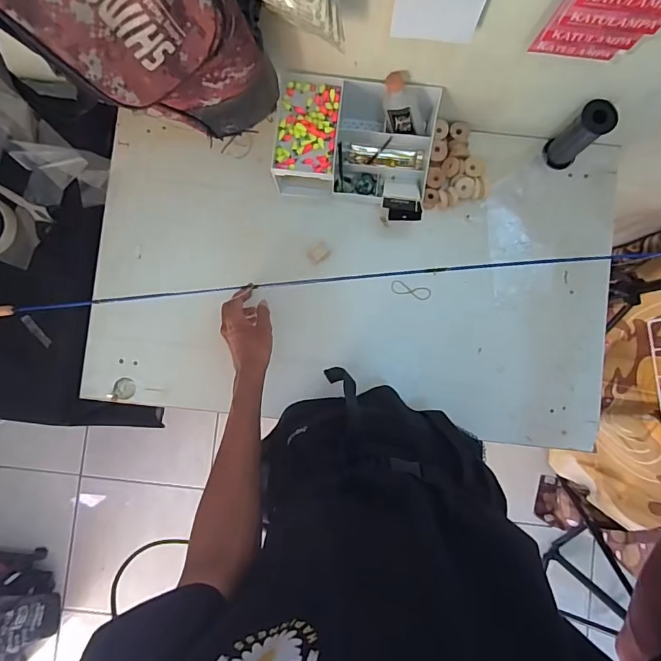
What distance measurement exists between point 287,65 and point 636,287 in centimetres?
85.4

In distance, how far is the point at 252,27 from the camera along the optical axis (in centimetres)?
49.7

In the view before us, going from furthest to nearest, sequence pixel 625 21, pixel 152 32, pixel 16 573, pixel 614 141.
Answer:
pixel 16 573, pixel 614 141, pixel 625 21, pixel 152 32

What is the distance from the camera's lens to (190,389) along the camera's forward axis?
0.724 meters

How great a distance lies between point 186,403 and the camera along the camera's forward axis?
2.380 feet

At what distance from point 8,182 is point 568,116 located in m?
0.862

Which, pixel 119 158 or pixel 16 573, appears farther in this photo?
pixel 16 573

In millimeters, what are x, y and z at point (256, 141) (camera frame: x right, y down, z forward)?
(-120, -307, 731)

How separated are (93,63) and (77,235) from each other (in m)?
0.390

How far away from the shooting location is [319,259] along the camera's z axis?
0.713 metres

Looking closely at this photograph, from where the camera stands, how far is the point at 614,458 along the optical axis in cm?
112.5

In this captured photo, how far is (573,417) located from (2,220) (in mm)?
948

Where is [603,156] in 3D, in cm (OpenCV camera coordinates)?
(43.3, -27.5, 71.3)

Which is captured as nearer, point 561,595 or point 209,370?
point 209,370

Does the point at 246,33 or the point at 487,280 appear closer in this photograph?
the point at 246,33

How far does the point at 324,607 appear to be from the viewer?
41.1 centimetres

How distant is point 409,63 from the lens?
1.935 feet

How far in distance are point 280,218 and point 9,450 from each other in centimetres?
119.9

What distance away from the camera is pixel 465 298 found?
2.356 feet

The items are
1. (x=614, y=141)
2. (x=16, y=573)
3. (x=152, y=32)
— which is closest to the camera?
(x=152, y=32)

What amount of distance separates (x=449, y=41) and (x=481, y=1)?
6.8 centimetres

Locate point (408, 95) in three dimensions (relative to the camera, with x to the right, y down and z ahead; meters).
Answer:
(0.110, -0.332, 0.637)

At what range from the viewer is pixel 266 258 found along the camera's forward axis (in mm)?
722
